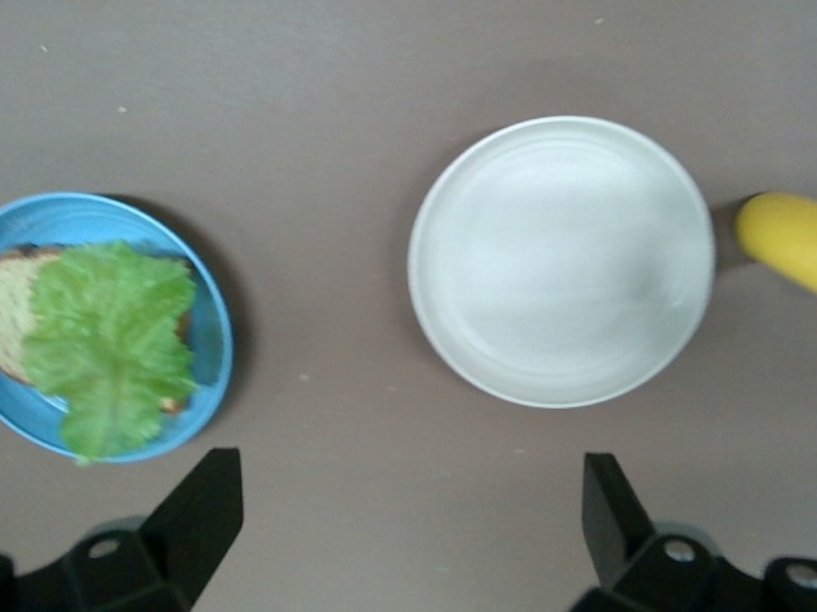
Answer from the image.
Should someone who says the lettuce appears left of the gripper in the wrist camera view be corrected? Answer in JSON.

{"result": "no"}

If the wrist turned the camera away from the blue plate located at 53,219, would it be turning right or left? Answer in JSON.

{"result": "right"}

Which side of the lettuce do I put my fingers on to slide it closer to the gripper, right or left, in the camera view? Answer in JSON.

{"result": "left"}

